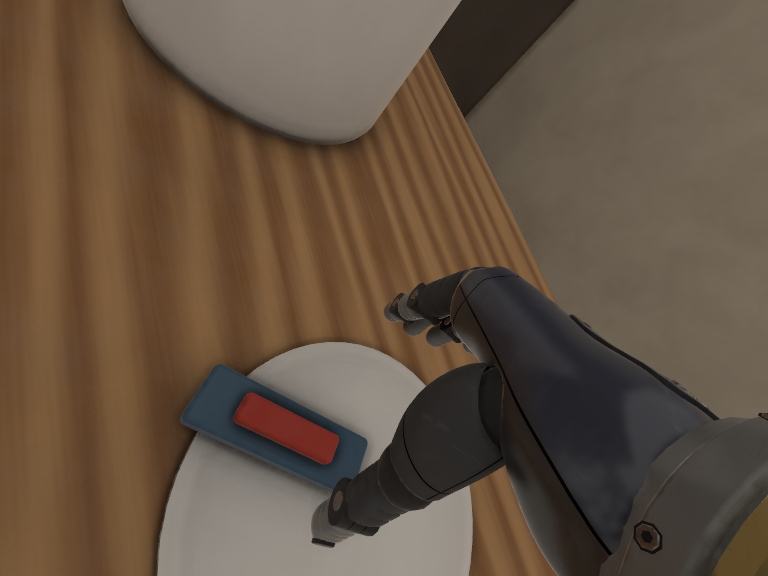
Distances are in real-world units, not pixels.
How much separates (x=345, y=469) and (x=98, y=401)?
0.180 meters

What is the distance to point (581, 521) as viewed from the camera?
0.061m

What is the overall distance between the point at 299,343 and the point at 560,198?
2.320m

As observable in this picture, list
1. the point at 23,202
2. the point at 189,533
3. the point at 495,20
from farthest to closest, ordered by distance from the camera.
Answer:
the point at 495,20 → the point at 23,202 → the point at 189,533

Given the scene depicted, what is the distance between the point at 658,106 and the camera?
5.909ft

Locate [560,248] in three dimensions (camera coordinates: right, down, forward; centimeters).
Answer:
(114.4, -25.6, 223.7)

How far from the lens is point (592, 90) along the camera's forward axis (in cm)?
202.4

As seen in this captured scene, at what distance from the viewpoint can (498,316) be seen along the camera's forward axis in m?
0.106

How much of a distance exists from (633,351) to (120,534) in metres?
2.385

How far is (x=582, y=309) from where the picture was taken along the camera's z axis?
216.7 cm

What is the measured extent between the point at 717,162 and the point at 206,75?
2.229m

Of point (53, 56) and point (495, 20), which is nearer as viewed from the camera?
point (53, 56)

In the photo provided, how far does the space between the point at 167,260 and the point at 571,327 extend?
31.6 centimetres

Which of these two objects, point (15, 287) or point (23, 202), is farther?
point (23, 202)

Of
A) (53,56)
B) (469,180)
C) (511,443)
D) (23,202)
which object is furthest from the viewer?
(469,180)

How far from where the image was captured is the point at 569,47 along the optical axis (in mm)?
2098

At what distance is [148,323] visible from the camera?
271 millimetres

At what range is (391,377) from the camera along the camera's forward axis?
0.361 m

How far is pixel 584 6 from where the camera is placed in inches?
79.49

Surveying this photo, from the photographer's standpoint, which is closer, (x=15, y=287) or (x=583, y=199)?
(x=15, y=287)

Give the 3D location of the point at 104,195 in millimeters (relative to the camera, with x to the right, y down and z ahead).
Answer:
(-236, -78, 292)

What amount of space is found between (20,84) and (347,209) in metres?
0.313

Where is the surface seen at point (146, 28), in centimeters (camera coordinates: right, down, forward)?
(-25.1, -27.4, 36.5)
